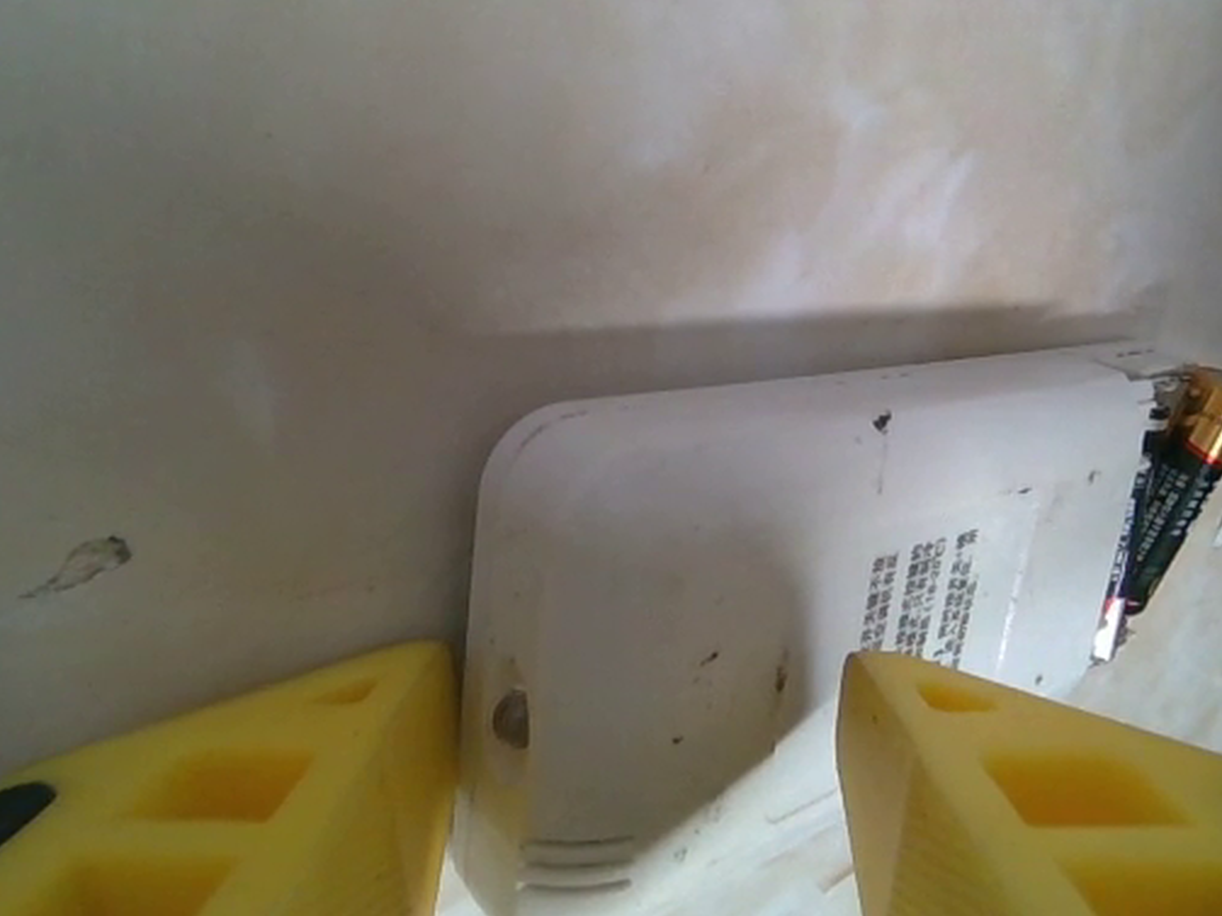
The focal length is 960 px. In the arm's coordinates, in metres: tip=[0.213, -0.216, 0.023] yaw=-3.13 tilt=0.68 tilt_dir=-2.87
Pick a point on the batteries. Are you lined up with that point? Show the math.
Batteries: at (1181, 472)
Where the gripper would land if lowered straight down: (650, 694)
Offset right in the picture: about 0.095 m
Offset up in the picture: about 0.001 m
Picture right, in the arm's axes = (cos(yaw), sin(yaw)) = (cos(-3.13), sin(-3.13)) = (-1.000, -0.012)
Picture up, in the arm's axes = (-sin(yaw), cos(yaw)) = (0.012, -1.000)
Move = offset right * picture right + offset up * picture up = 0.095 * (-1.000, -0.012) + 0.001 * (0.012, -1.000) = (-0.095, -0.002) m
New position = tip + move = (0.213, -0.216) + (-0.095, -0.002) = (0.118, -0.218) m
Distance to move = sqrt((-0.095)^2 + (-0.002)^2) = 0.095 m
Lined up (within 0.02 m)? 0.095 >= 0.02, so no
